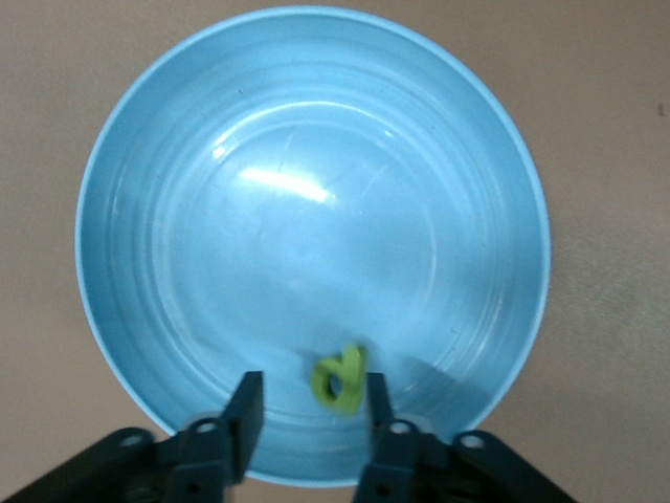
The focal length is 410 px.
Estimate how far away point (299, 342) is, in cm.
19.5
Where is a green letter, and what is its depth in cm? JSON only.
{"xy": [341, 377], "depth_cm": 18.8}
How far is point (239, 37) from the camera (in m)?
0.16
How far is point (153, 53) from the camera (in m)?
0.19
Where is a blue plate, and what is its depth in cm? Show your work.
Position in the image: (157, 157)
Endpoints: (99, 343), (523, 140)
Size in pixels = √((523 − 99)² + (343 − 140)²) = 470 px
Real size ≈ 19.8 cm
Depth = focal length × real size ÷ size in pixels = 410 × 19.8 ÷ 470 = 17.3 cm
